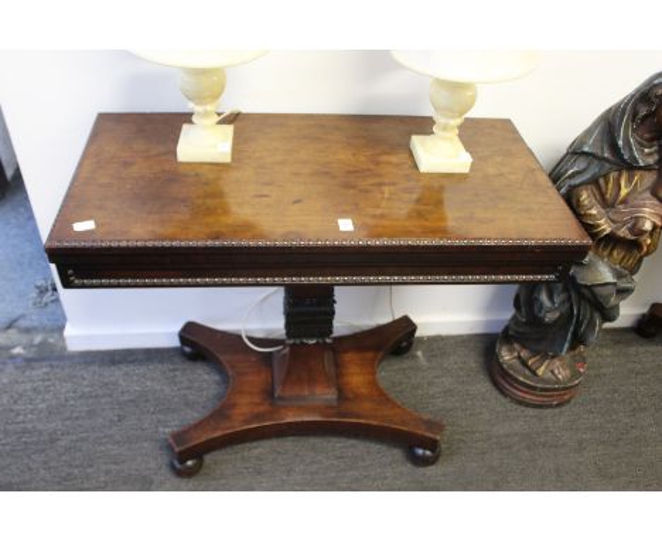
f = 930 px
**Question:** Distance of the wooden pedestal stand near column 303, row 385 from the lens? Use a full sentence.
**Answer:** The wooden pedestal stand near column 303, row 385 is at a depth of 1.894 m.

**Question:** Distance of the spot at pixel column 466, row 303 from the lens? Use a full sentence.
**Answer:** The spot at pixel column 466, row 303 is at a depth of 2.137 m.

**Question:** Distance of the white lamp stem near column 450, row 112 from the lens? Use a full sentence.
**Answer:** The white lamp stem near column 450, row 112 is at a depth of 1.598 m.

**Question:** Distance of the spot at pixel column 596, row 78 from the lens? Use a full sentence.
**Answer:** The spot at pixel column 596, row 78 is at a depth of 1.795 m.

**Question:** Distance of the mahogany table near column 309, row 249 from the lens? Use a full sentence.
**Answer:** The mahogany table near column 309, row 249 is at a depth of 1.489 m.

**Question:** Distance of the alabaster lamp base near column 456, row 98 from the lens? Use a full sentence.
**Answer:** The alabaster lamp base near column 456, row 98 is at a depth of 1.578 m.

